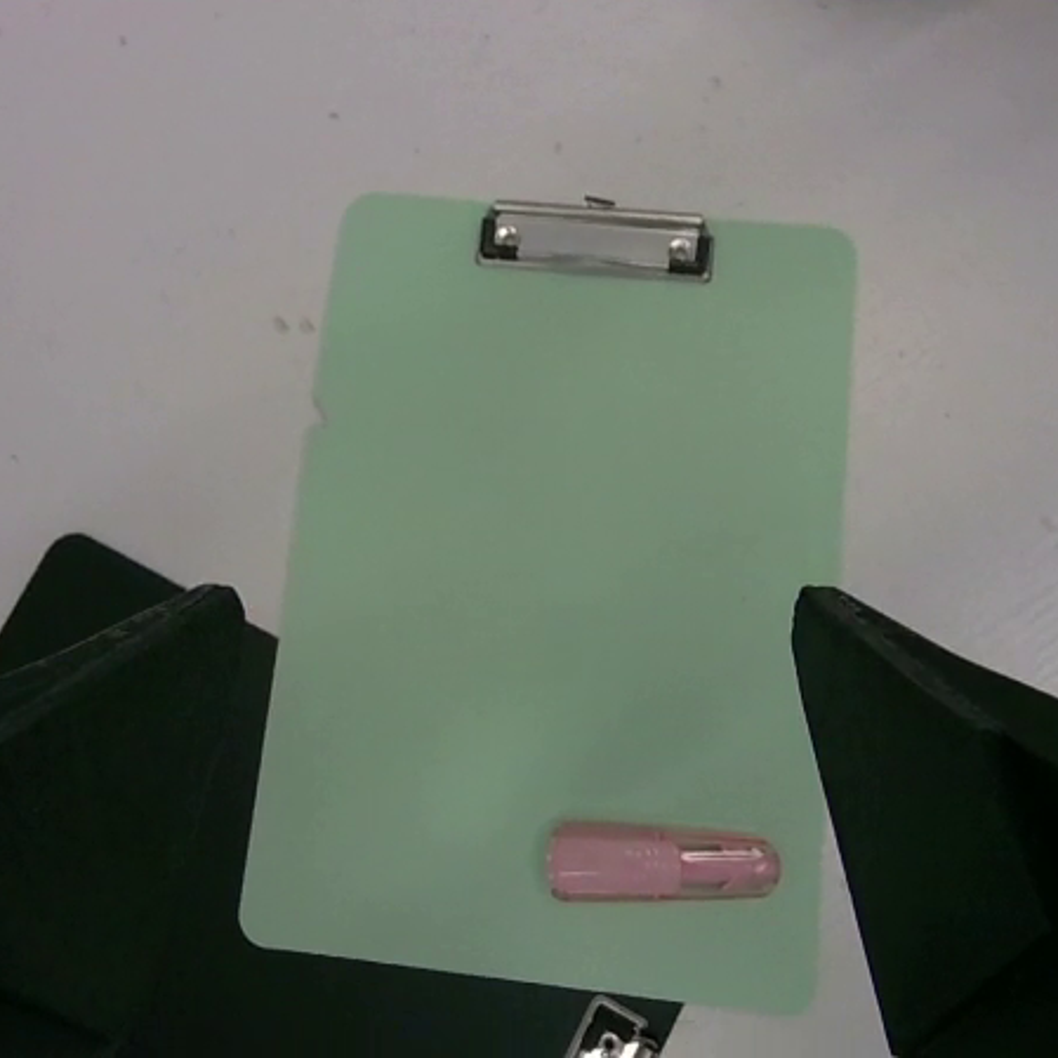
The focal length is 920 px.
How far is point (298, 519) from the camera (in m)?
0.382
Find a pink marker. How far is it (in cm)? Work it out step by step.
Location: (599, 858)
Edges: (550, 861), (778, 861)
Size in the image = 778 − 550 = 228 px
Real size ≈ 8.6 cm
Depth = focal length × real size ÷ size in the image = 920 × 8.6 ÷ 228 = 34.7 cm
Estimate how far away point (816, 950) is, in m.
0.342
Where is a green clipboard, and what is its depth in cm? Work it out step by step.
Location: (573, 479)
Edges: (523, 978), (621, 209)
Size in the image = √((621 − 523)² + (978 − 209)²) = 775 px
Real size ≈ 31.1 cm
Depth = focal length × real size ÷ size in the image = 920 × 31.1 ÷ 775 = 36.9 cm
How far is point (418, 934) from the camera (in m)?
0.351
